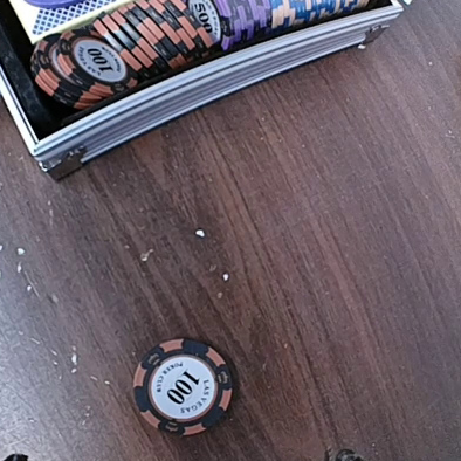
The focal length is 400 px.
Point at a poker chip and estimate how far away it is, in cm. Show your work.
Pixel: (181, 379)
Edges: (133, 387), (232, 387)
Span in the image = 232 - 133 = 99 px
Real span ≈ 4.0 cm
Distance = focal length · real span / span in the image = 400 · 4.0 / 99 = 16.2 cm
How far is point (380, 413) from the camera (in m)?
0.164
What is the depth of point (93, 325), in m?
0.162
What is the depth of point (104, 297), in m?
0.164
